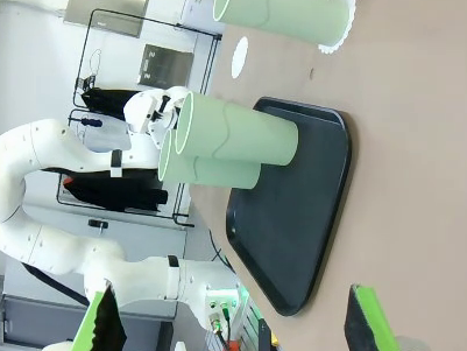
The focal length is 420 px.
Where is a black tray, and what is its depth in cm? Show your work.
Position in the image: (281, 222)
Endpoints: (261, 288), (310, 105)
Apparent size = sqrt((310 - 261)^2 + (288 - 105)^2) = 189 px
Physical size: about 26.5 cm
Depth = focal length * physical size / apparent size = 420 * 26.5 / 189 = 58.9 cm
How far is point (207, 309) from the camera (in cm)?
102.6
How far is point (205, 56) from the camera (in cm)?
422.6
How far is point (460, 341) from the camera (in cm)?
26.7
